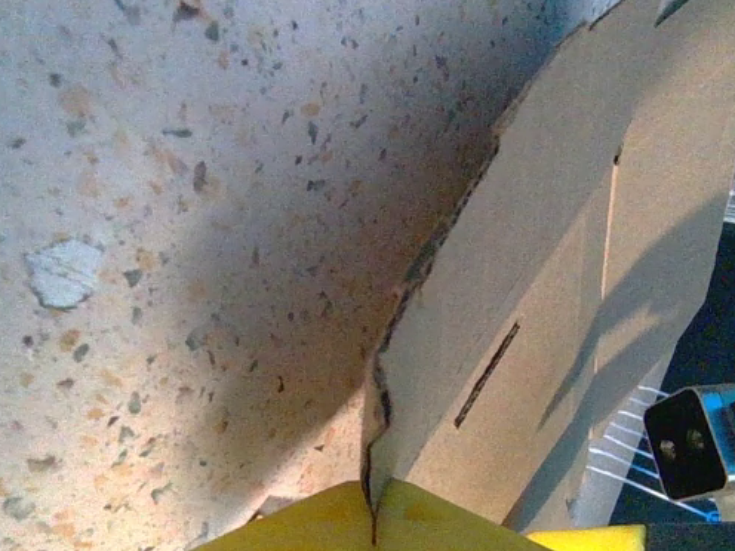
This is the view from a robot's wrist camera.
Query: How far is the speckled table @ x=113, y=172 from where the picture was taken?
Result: 6.4 cm.
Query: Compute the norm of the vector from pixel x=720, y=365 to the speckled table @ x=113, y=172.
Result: 74.4 cm.
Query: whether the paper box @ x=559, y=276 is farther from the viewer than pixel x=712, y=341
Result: No.
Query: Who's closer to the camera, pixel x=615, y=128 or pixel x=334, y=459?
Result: Pixel x=334, y=459.
